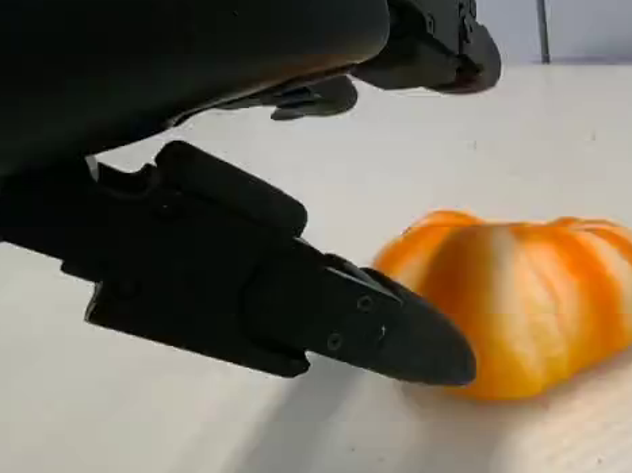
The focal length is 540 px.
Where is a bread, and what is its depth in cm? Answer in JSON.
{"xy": [527, 296], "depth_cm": 17.3}
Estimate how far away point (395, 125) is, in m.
0.464
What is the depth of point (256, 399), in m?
0.208
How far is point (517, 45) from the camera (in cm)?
50.6
